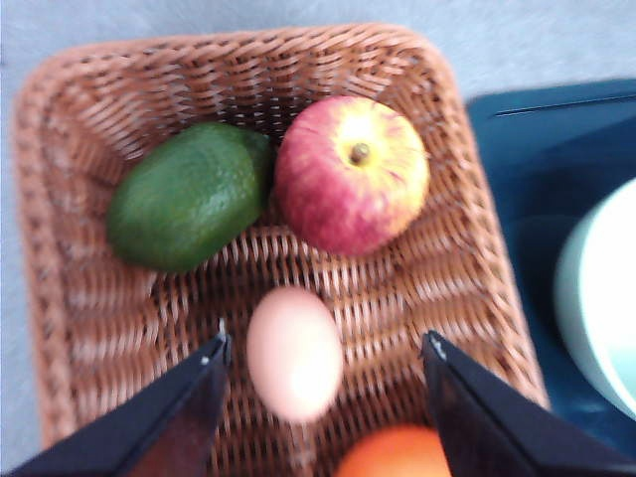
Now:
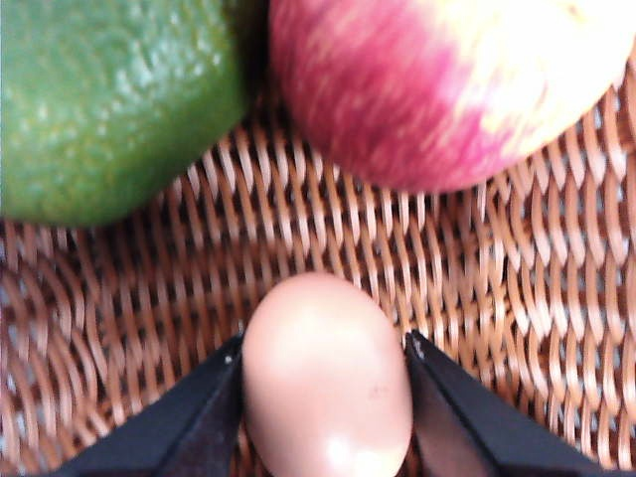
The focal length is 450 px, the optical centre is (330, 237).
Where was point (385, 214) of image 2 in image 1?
[334, 274]
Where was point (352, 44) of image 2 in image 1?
[310, 186]
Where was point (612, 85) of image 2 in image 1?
[438, 203]
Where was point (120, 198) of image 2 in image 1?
[198, 256]
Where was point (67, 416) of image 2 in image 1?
hidden
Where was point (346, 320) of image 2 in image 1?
[310, 316]
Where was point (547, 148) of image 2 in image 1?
[417, 235]
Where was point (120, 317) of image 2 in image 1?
[178, 335]
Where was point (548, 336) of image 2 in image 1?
hidden
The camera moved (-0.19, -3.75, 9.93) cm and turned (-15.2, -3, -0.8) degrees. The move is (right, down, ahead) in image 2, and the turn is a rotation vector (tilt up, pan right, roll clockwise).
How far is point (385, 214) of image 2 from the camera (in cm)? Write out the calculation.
Same point in image 1: (334, 274)
Lens distortion: small
Corrected for the turn = (334, 274) rotated by (15.2, 3, 0.8) degrees = (358, 154)
Shift in y = 154 - 214 = -60 px
Pixels from centre = 154 - 237 = -83 px
Depth = (focal length · move down - pixels from centre · move ahead) / shift = (450 · (-3.75) - (-83) · 9.93) / (-60) = (-1687.5 - (-824.19)) / (-60) = -863.31 / (-60) = 14.4 cm
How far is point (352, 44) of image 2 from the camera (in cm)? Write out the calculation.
Same point in image 1: (310, 186)
Lens distortion: small
Corrected for the turn = (310, 186) rotated by (15.2, 3, 0.8) degrees = (335, 58)
Shift in x = 335 - 352 = -17 px
Pixels from centre = 335 - 330 = 5 px
Depth = (focal length · move right - pixels from centre · move ahead) / shift = (450 · (-0.19) - 5 · 9.93) / (-17) = (-85.5 - 49.65) / (-17) = -135.15 / (-17) = 8.0 cm
